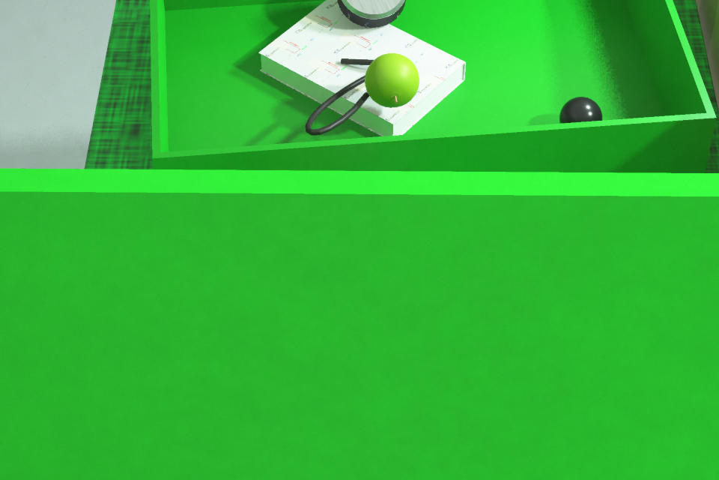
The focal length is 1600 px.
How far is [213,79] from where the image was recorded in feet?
6.336

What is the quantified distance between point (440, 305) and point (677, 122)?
74.5 centimetres

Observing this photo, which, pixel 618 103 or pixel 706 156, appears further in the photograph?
pixel 618 103

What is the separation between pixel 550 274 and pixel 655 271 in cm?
6.7

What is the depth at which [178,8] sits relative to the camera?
2021 millimetres

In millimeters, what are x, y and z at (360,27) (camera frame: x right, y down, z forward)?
(1, -259, 1951)

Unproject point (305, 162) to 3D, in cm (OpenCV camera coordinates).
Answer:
(-5.8, -8.2, 169.4)

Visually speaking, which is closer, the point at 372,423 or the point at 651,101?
the point at 372,423

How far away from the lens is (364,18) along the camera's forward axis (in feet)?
6.310

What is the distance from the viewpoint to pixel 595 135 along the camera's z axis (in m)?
1.708

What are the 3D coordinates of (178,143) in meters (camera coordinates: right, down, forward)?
(-0.210, -0.112, 1.854)

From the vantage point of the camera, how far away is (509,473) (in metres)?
1.175

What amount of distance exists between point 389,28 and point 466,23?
0.365ft

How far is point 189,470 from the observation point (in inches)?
46.39

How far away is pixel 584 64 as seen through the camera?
194.7 cm

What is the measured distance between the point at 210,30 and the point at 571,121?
47.7cm

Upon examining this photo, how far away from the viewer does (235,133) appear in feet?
6.118

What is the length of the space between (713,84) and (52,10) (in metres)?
1.585

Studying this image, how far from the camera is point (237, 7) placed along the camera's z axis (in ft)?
6.642

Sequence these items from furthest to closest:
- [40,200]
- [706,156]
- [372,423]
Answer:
[706,156]
[372,423]
[40,200]

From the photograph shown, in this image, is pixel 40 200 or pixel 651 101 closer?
pixel 40 200

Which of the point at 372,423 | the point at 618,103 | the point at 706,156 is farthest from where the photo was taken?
the point at 618,103

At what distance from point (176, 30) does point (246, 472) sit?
3.065 ft
